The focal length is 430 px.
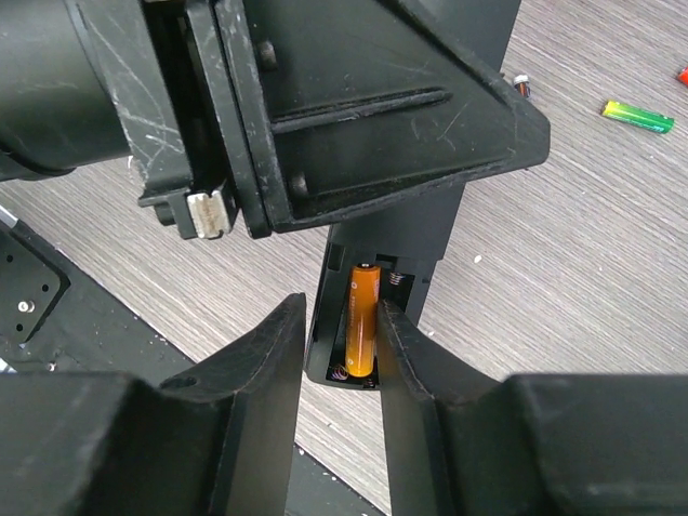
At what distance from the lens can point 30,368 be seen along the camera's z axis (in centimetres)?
34.7

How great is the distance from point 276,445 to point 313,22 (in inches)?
3.63

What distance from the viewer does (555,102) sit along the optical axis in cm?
28.8

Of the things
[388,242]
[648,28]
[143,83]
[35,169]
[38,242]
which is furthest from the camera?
[38,242]

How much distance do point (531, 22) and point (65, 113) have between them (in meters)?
0.306

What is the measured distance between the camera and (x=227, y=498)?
0.062 metres

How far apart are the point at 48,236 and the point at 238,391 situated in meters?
0.362

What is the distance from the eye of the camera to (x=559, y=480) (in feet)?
0.096

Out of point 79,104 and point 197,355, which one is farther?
point 197,355

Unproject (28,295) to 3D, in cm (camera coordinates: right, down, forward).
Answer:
(-25.6, 3.1, 34.2)

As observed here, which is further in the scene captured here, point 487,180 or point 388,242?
point 487,180

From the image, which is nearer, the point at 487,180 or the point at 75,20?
the point at 75,20

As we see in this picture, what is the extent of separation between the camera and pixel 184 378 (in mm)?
77

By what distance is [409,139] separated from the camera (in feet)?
0.360

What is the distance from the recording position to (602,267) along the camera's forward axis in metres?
0.284

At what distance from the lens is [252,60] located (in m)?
0.083

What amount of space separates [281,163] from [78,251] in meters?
0.311

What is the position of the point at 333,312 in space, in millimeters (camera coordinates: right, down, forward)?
(-3, 18, 142)

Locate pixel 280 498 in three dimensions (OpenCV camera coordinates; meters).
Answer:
(-0.014, 0.052, 0.092)

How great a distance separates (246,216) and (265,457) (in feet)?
0.161

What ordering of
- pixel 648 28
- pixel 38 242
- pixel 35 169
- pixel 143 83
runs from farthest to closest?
1. pixel 38 242
2. pixel 648 28
3. pixel 35 169
4. pixel 143 83

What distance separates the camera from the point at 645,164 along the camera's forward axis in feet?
0.918

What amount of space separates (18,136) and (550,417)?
0.365 ft
